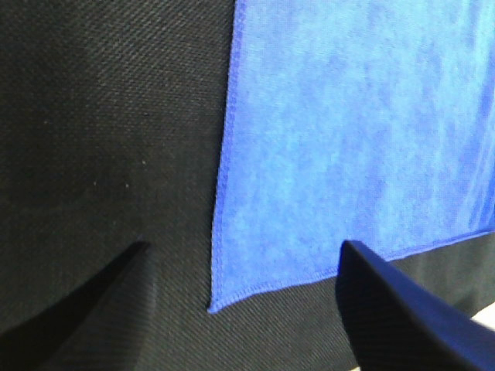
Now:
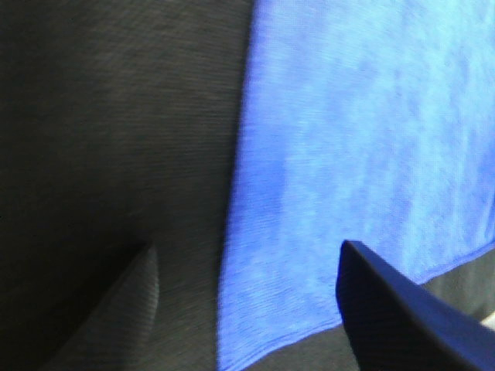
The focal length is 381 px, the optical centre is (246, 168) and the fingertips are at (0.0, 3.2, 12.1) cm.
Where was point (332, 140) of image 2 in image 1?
[307, 120]
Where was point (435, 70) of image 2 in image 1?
[405, 66]
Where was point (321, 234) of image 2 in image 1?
[299, 200]
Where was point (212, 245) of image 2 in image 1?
[204, 196]
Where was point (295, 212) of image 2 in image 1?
[275, 178]
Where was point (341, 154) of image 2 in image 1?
[315, 133]
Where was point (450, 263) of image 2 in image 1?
[430, 244]
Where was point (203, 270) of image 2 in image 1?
[197, 216]
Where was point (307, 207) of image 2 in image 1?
[286, 175]
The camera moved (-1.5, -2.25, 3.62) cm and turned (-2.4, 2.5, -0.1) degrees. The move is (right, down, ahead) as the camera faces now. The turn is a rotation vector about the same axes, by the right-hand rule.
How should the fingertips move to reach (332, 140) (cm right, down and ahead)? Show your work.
In image 1: (307, 120)
Lens distortion: small
Corrected for the turn = (307, 120) rotated by (2.4, -2.5, 0.1) degrees = (290, 104)
Parallax in x = 290 - 332 = -42 px
Pixels from centre = 290 - 246 = 44 px
Depth = (focal length * move right - pixels from centre * move ahead) / parallax = (381 * (-1.5) - 44 * 3.62) / (-42) = (-571.5 - 159.28) / (-42) = -730.78 / (-42) = 17.4 cm
Right of the camera = (x - centre x) * depth / focal length = (332 - 246) * 17.4 / 381 = 3.9 cm
Down from the camera = (y - centre y) * depth / focal length = (140 - 168) * 17.4 / 381 = -1.3 cm
Offset = (right, down, depth) - fingertips = (3.9, -1.3, 17.4) - (0.0, 3.2, 12.1) = (3.9, -4.5, 5.3) cm
Between the fingers? no
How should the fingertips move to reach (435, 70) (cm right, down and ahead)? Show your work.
In image 1: (405, 66)
Lens distortion: small
Corrected for the turn = (405, 66) rotated by (2.4, -2.5, 0.1) degrees = (388, 51)
Parallax in x = 388 - 435 = -47 px
Pixels from centre = 388 - 246 = 142 px
Depth = (focal length * move right - pixels from centre * move ahead) / parallax = (381 * (-1.5) - 142 * 3.62) / (-47) = (-571.5 - 514.04) / (-47) = -1085.54 / (-47) = 23.1 cm
Right of the camera = (x - centre x) * depth / focal length = (435 - 246) * 23.1 / 381 = 11.5 cm
Down from the camera = (y - centre y) * depth / focal length = (70 - 168) * 23.1 / 381 = -5.9 cm
Offset = (right, down, depth) - fingertips = (11.5, -5.9, 23.1) - (0.0, 3.2, 12.1) = (11.5, -9.1, 11.0) cm
Between the fingers? no
